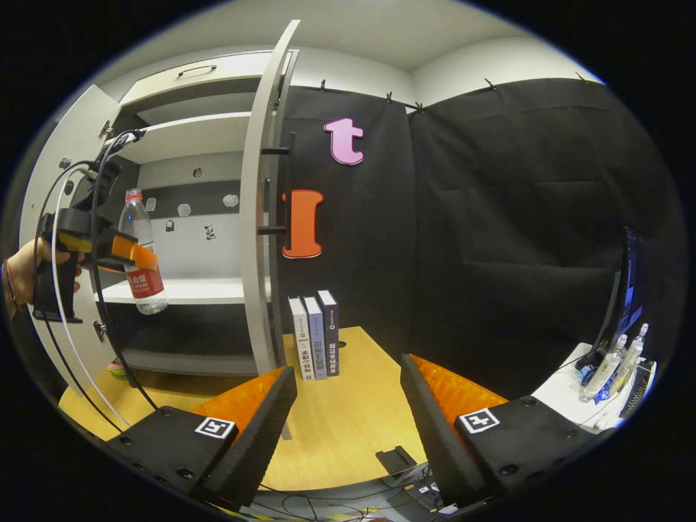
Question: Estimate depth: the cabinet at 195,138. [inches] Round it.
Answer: Approximately 18in.

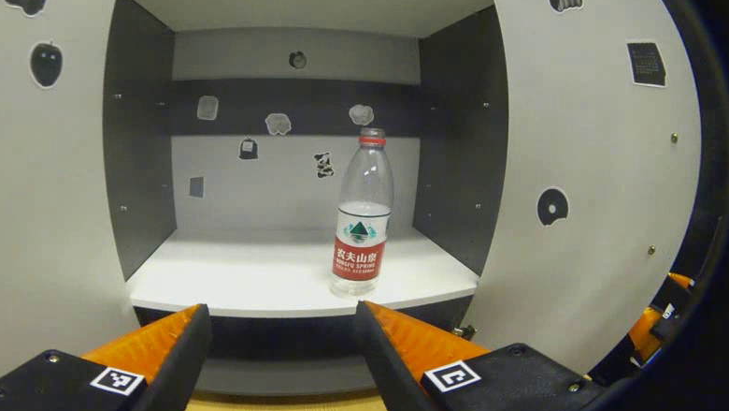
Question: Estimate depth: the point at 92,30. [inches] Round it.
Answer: Approximately 5in.

